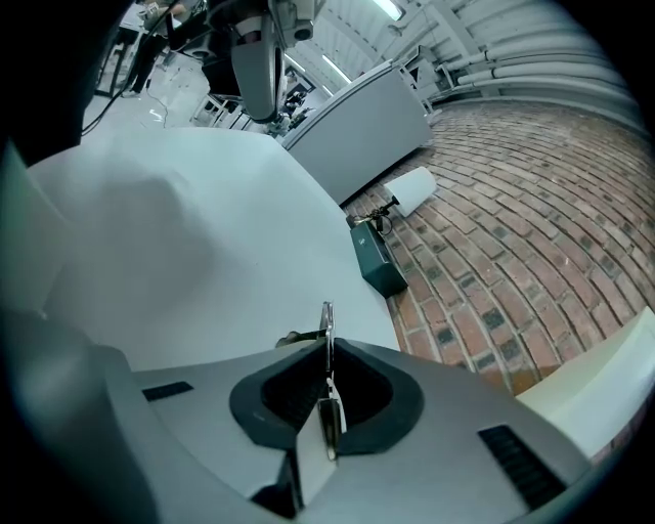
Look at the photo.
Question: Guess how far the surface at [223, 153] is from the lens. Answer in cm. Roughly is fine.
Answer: About 21 cm.

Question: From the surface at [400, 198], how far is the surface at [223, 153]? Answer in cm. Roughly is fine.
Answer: About 56 cm.

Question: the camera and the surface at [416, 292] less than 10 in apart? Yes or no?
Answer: No.

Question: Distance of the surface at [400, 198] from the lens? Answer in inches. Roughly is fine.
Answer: About 21 in.

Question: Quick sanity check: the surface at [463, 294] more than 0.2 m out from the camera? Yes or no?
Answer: Yes.

